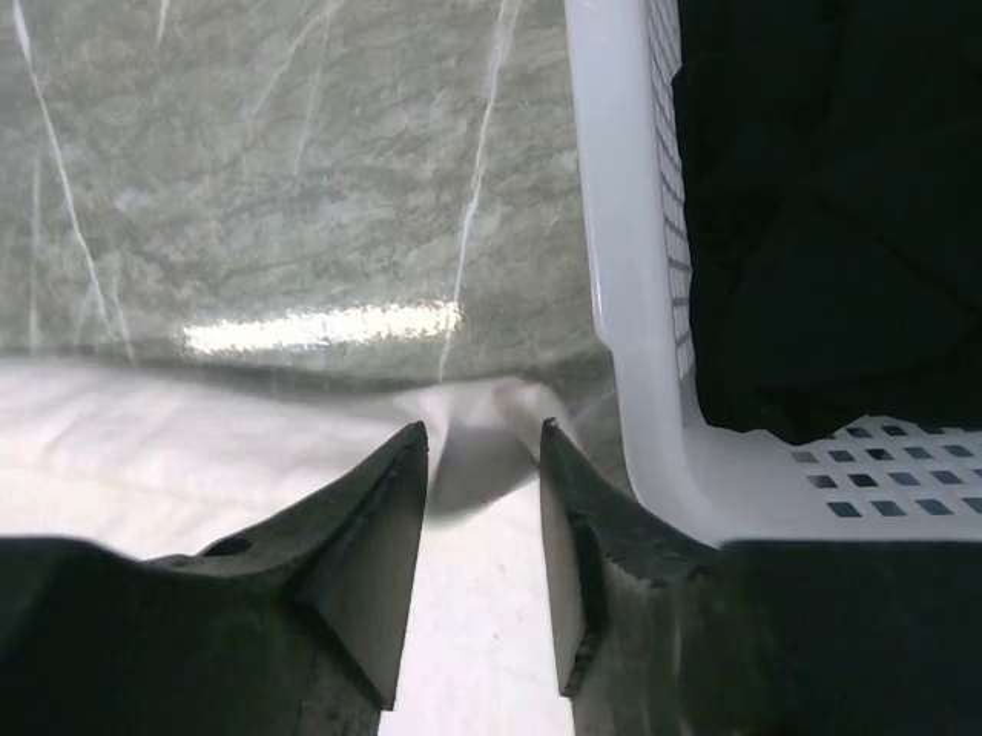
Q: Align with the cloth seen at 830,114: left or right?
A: Right.
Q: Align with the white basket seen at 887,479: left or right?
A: Right.
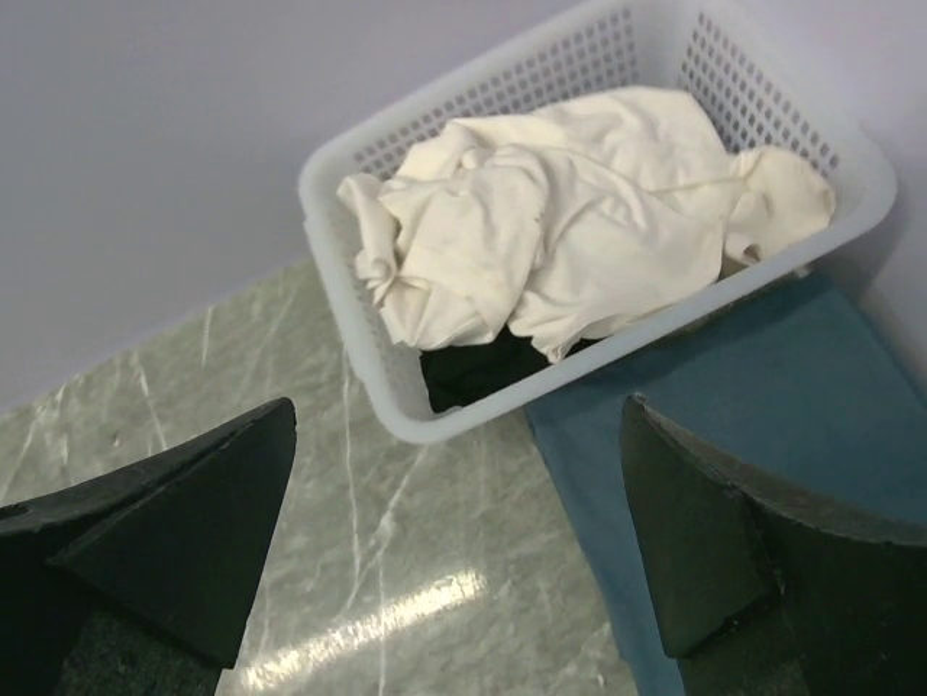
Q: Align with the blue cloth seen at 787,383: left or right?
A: Right.
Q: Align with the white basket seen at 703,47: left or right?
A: Right.
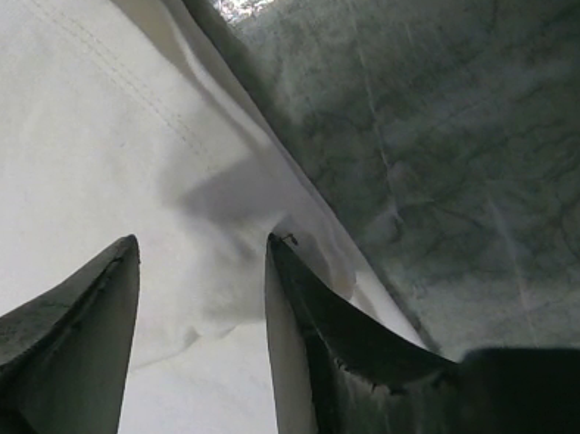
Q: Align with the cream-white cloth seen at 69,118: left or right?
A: Left.
